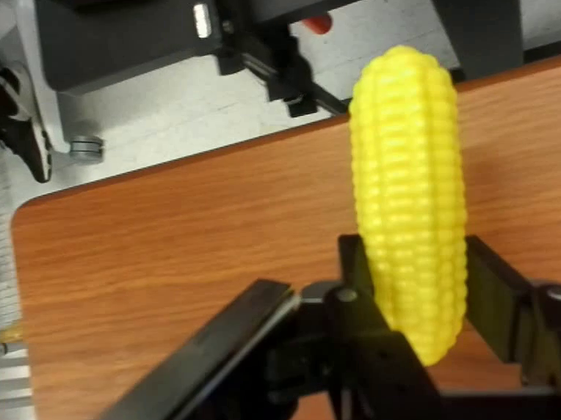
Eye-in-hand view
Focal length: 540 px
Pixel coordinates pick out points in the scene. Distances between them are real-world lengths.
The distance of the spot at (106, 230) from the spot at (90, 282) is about 31 millimeters.
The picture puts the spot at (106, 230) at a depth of 305 millimeters.
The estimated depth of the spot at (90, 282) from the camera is 308 millimeters.
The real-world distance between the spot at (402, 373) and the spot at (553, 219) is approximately 149 millimeters.
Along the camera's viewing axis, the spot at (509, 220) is 215 millimeters out.
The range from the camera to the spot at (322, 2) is 304 millimeters.
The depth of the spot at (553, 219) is 208 millimeters.
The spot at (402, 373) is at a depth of 90 millimeters.
